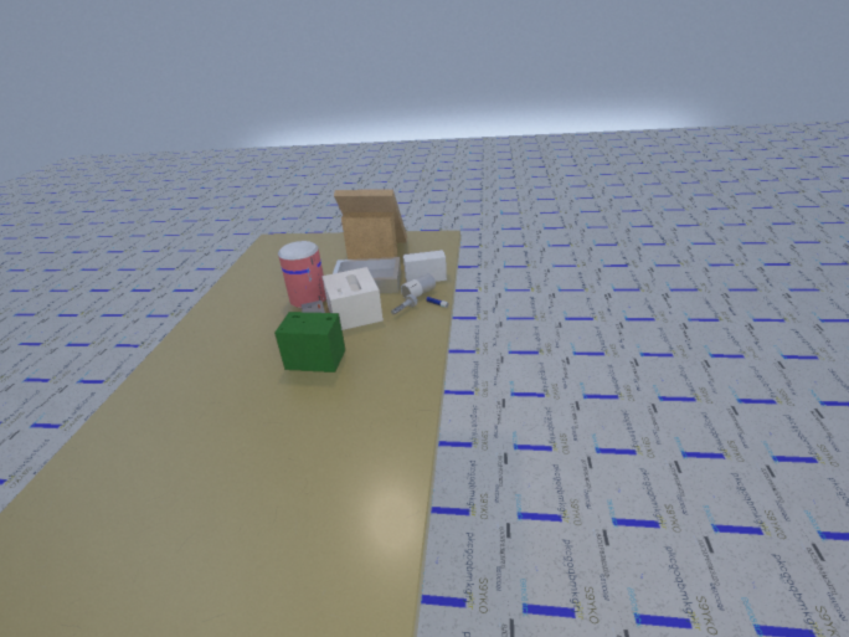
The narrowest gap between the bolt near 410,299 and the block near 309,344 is 12 cm.
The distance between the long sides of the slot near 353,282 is 2 cm.
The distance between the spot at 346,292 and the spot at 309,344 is 14 cm.
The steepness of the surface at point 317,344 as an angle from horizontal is 90 degrees.
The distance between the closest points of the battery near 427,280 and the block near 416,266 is 1 cm.
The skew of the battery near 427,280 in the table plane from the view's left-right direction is 41 degrees.
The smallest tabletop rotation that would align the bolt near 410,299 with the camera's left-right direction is 50 degrees.
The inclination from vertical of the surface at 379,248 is 0 degrees.
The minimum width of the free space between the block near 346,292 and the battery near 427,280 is 5 cm.
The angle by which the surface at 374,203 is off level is 58 degrees.
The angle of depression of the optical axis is 33 degrees.
